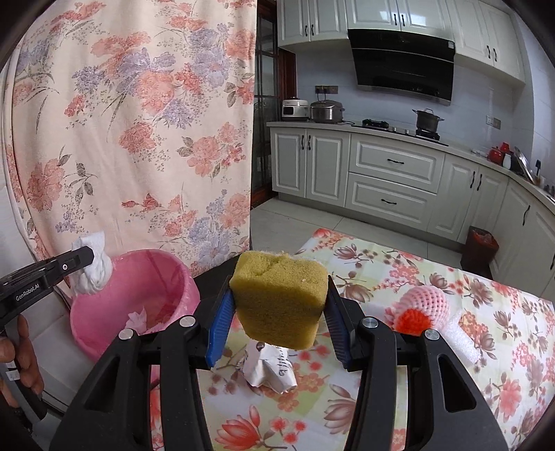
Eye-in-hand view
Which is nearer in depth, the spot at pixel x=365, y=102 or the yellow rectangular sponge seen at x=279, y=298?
yellow rectangular sponge seen at x=279, y=298
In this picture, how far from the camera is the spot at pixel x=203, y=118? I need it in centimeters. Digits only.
48.7
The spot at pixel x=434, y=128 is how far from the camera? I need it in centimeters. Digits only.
122.4
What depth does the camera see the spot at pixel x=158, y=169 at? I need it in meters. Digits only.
0.420
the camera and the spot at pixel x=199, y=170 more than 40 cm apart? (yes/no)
yes
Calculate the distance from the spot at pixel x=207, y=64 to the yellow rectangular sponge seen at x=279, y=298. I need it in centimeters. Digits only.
59.9
